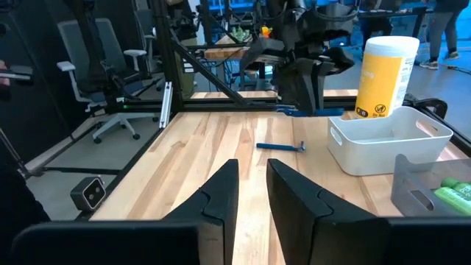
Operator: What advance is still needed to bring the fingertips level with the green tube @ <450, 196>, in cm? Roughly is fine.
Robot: 21 centimetres.
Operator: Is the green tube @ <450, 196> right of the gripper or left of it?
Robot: Right.
